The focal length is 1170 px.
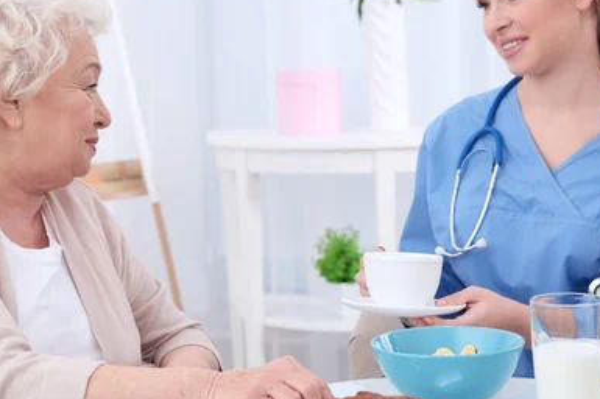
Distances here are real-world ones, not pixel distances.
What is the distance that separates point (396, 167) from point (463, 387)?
1.40 m

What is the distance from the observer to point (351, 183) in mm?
3381

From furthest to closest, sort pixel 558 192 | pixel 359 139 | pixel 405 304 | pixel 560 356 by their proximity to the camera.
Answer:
pixel 359 139
pixel 558 192
pixel 405 304
pixel 560 356

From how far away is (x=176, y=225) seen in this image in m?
3.63

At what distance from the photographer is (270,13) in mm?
3403

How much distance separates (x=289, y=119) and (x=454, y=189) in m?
1.02

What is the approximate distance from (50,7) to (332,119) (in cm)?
131

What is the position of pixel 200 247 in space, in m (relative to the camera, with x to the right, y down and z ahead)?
(-0.31, 0.15, 3.64)

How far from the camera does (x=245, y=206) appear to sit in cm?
277

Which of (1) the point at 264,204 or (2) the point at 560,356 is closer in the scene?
(2) the point at 560,356

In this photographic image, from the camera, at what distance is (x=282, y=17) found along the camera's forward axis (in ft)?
11.1

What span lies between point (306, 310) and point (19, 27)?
164 cm

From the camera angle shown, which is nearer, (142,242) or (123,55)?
(123,55)

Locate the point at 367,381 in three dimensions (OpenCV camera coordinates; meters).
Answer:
(0.08, 0.23, 1.48)

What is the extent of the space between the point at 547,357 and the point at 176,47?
2545 millimetres

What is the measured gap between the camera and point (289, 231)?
11.4 ft

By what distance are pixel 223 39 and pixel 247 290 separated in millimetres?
954

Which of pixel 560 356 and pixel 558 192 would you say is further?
pixel 558 192

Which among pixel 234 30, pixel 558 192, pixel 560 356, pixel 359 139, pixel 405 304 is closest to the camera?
pixel 560 356

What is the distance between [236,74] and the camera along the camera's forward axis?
3.49 metres

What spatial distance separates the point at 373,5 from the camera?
275 cm

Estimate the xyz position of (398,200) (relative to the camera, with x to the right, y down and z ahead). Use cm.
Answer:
(28, 0, 331)

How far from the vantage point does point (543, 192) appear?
5.60 feet
